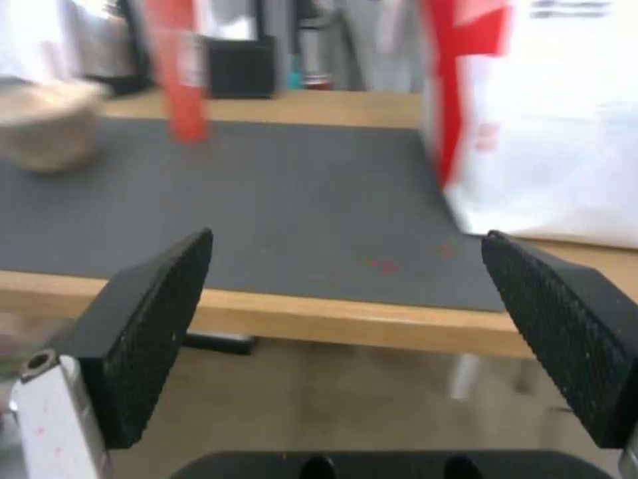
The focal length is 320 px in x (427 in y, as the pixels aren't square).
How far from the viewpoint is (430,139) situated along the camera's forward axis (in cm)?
42.1

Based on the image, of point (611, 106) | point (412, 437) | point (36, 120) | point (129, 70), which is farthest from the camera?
point (412, 437)

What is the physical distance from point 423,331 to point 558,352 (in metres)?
0.17

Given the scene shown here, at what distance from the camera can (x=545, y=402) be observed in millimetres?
1142

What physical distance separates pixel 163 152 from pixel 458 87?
43.6 centimetres

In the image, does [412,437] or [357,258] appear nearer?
[357,258]

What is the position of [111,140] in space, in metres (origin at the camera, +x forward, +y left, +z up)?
(0.557, 0.360, 0.126)

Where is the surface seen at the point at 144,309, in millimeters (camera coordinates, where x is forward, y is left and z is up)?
(80, 43, -13)

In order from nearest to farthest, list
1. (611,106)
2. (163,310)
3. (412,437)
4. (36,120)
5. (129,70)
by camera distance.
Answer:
(163,310) < (611,106) < (36,120) < (129,70) < (412,437)

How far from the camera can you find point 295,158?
500 mm

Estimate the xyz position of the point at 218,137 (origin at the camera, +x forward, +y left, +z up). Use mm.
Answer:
(571, 178, 132)

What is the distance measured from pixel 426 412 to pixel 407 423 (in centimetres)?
8.2

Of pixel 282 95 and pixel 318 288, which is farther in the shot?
pixel 282 95

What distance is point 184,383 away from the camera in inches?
44.24

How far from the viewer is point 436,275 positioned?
0.961 ft

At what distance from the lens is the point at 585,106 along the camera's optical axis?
0.28 meters

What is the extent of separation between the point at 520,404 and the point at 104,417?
4.487 ft

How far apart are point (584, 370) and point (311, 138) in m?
0.52

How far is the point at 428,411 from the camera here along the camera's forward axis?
1098mm

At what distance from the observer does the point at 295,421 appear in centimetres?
105.2

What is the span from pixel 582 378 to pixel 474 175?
0.27 m

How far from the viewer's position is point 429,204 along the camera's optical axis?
39.3 centimetres
